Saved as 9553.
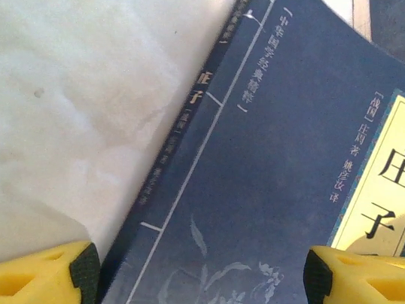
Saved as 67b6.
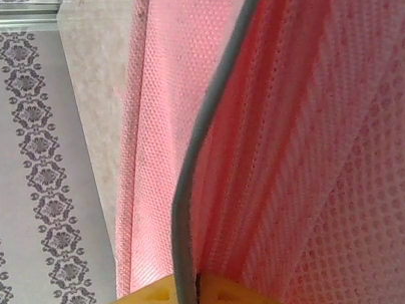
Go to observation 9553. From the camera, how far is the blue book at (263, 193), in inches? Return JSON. {"answer_in": 5}
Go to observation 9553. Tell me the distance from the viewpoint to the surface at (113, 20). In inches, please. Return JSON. {"answer_in": 3}
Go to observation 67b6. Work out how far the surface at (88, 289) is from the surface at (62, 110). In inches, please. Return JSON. {"answer_in": 13}
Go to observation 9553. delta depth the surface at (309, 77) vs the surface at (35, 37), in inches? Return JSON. {"answer_in": 2}
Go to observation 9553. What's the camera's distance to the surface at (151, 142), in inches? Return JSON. {"answer_in": 4}
